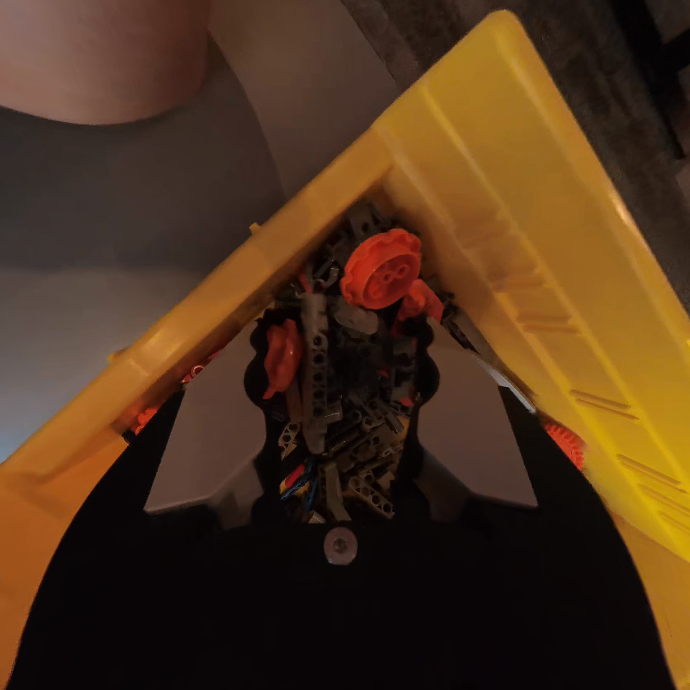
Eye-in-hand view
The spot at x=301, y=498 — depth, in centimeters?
Its depth is about 18.0 centimeters.
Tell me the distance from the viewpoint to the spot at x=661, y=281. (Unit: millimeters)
77 millimeters or so.
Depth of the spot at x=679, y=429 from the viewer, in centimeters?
10.4 centimeters.
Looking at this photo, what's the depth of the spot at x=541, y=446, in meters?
It's 0.072 meters away.
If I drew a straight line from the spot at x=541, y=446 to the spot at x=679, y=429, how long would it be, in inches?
It comes to 3.1 inches.
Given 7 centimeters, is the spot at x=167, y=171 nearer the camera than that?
no
